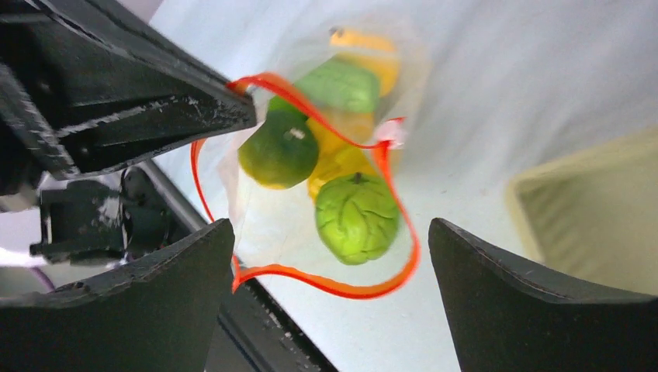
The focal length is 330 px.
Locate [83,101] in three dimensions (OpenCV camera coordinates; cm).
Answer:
(-9.8, -3.4, 13.0)

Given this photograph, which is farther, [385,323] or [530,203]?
[385,323]

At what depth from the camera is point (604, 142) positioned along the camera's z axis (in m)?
0.300

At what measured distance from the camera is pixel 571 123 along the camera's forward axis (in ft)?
1.020

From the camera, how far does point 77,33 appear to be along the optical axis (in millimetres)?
111

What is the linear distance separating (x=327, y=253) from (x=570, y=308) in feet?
1.073

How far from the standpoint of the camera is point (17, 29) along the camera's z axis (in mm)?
106

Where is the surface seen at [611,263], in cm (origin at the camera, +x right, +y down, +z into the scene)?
(24.1, 6.6, 28.5)

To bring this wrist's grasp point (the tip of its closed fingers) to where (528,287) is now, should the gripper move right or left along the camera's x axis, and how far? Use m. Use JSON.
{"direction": "right", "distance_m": 0.046}

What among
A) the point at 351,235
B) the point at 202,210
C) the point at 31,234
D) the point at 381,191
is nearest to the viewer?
the point at 351,235

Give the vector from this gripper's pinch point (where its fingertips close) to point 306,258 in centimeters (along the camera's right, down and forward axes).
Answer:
(-2.8, 6.6, 23.9)

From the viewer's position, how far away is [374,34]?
0.392 meters

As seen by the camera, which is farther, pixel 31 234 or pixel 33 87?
pixel 31 234

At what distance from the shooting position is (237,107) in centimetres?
15.5

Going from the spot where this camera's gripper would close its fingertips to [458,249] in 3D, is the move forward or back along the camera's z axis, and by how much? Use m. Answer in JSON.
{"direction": "back", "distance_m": 0.034}

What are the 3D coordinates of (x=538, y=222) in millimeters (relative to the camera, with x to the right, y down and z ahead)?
(192, 32, 307)

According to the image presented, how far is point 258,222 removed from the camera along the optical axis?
0.418 m

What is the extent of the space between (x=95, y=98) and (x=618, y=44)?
41.1 centimetres

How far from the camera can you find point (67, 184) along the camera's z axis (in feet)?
1.131

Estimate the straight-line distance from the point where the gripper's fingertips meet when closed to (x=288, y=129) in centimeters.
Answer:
17.0

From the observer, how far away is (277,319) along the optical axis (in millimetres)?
399

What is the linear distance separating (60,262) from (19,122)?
0.285 meters

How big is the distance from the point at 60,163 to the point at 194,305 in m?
0.083

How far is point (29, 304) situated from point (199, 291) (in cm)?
6.4

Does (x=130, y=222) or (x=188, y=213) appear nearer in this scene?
(x=130, y=222)

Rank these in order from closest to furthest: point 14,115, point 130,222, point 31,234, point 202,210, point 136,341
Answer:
point 136,341
point 14,115
point 31,234
point 130,222
point 202,210
